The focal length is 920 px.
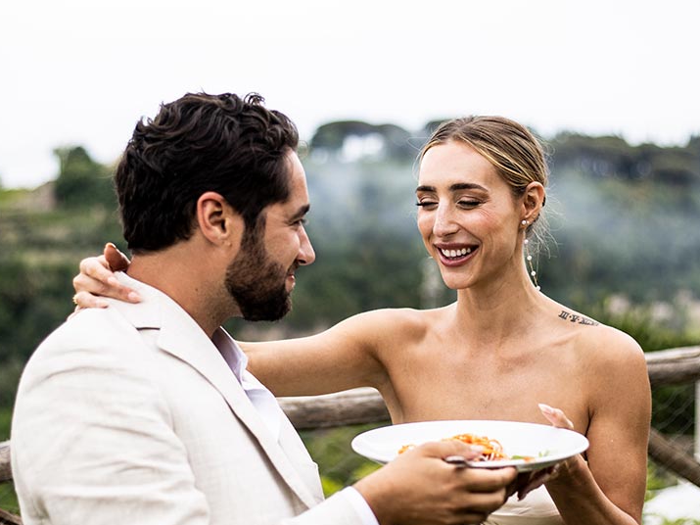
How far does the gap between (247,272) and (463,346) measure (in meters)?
1.14

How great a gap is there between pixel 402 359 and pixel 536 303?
0.42 meters

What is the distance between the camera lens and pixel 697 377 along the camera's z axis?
12.1ft

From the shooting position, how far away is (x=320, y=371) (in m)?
2.62

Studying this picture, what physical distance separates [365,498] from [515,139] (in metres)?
1.32

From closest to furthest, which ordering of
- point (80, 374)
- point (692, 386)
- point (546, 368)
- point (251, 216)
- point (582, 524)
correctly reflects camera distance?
point (80, 374), point (251, 216), point (582, 524), point (546, 368), point (692, 386)

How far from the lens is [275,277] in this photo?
1.58 meters

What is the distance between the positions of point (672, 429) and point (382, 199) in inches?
2130

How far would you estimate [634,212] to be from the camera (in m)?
68.8

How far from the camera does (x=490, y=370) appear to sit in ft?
8.12

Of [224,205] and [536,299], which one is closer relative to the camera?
[224,205]

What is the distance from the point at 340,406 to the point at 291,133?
71.1 inches

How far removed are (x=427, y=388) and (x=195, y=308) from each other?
1127mm

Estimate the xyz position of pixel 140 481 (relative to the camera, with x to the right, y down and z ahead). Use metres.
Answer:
(-0.28, 0.29, 1.23)

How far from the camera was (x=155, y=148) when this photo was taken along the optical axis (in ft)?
5.02

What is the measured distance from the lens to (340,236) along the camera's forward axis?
67.9 m

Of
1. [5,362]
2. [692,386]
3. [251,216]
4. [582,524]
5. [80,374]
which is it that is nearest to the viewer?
[80,374]

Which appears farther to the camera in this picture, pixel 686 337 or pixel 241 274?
pixel 686 337

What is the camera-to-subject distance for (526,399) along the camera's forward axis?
2.37 m

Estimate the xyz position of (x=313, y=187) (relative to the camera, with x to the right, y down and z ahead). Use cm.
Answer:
(-292, -605, 7458)

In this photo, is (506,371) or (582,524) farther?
(506,371)

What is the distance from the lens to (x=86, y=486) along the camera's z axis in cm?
122

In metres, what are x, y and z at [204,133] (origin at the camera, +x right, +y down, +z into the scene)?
(-0.24, -0.21, 1.51)
